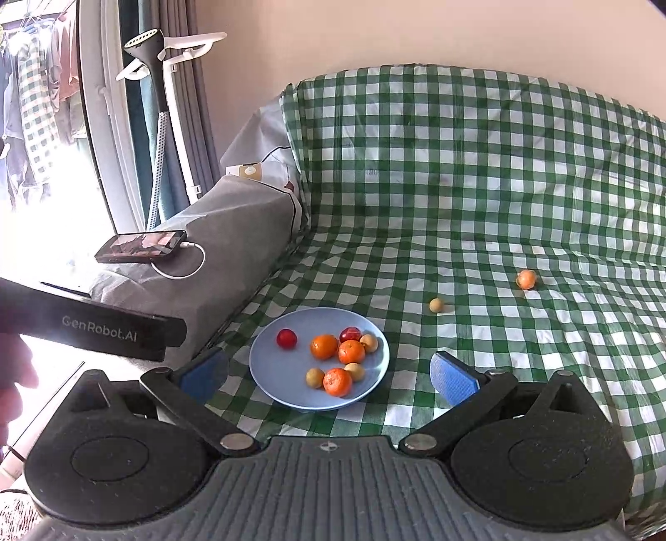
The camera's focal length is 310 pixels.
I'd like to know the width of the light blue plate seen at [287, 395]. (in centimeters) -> 19.0 cm
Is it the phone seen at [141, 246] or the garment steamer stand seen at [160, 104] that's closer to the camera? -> the phone
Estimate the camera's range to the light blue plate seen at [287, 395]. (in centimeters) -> 37.1 cm
